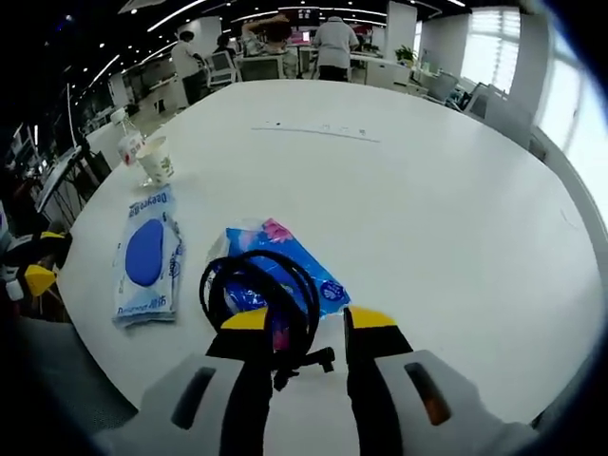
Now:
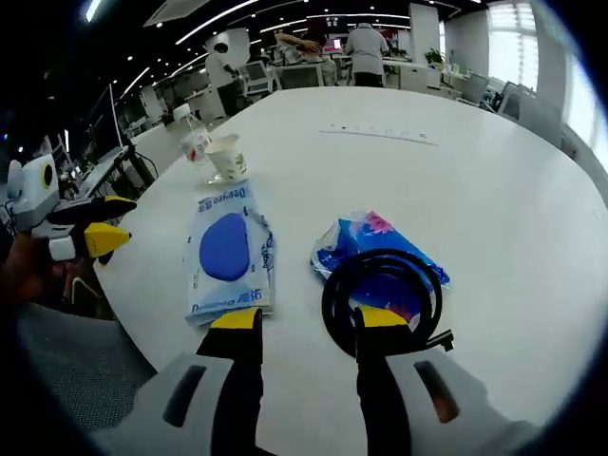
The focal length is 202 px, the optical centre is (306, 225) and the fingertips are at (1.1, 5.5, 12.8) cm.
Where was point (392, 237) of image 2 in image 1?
[291, 246]
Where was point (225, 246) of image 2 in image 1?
[145, 252]
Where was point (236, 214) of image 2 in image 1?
[156, 220]
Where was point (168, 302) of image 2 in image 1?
[101, 305]
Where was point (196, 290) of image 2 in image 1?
[121, 294]
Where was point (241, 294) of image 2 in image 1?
[152, 299]
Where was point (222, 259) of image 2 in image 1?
[141, 265]
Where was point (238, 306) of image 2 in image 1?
[147, 311]
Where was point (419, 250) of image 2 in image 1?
[318, 262]
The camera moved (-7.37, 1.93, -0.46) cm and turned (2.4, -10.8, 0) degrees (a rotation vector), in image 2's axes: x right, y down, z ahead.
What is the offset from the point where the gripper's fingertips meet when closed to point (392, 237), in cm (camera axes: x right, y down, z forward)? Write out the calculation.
Match in image 1: (291, 246)
Lens distortion: too large to triangulate
Estimated depth ~ 21.4 cm
Right of the camera ~ 9.8 cm
Down from the camera ~ 1.4 cm
Offset = (right, down, depth) - fingertips = (9.8, 1.4, 21.4) - (1.1, 5.5, 12.8) = (8.7, -4.1, 8.6) cm
Between the fingers? no
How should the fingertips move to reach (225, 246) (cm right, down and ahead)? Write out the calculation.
Match in image 1: (145, 252)
Lens distortion: too large to triangulate
Estimated depth ~ 25.0 cm
Right of the camera ~ -10.7 cm
Down from the camera ~ 2.8 cm
Offset = (right, down, depth) - fingertips = (-10.7, 2.8, 25.0) - (1.1, 5.5, 12.8) = (-11.8, -2.7, 12.2) cm
Between the fingers? no
